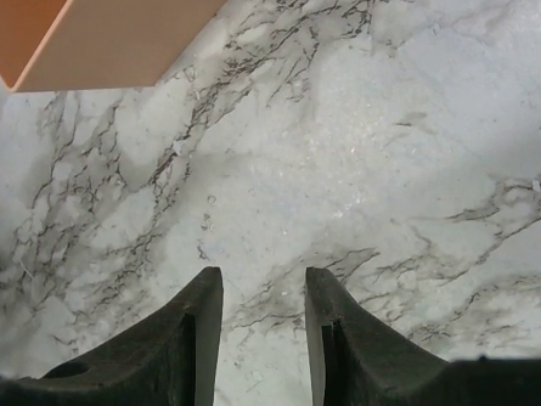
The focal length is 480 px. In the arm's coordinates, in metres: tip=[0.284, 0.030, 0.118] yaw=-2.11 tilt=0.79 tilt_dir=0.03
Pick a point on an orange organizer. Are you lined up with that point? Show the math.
Orange organizer: pixel (71, 6)
Spot straight below the gripper: (368, 208)
Gap right in the picture ≈ -0.089 m
Gap up in the picture ≈ 0.088 m
Picture right, in the arm's axes = (cos(yaw), sin(yaw)) = (cos(-2.11), sin(-2.11)) = (-0.513, -0.858)
Picture up, in the arm's axes = (-sin(yaw), cos(yaw)) = (0.858, -0.513)
Move = gap right × picture right + gap up × picture up = -0.089 × (-0.513, -0.858) + 0.088 × (0.858, -0.513) = (0.121, 0.031) m
Goal = tip + move = (0.284, 0.030) + (0.121, 0.031) = (0.405, 0.061) m
Distance to move = √(0.121² + 0.031²) = 0.125 m
Lined up (within 0.02 m)? 0.125 ≥ 0.02, so no
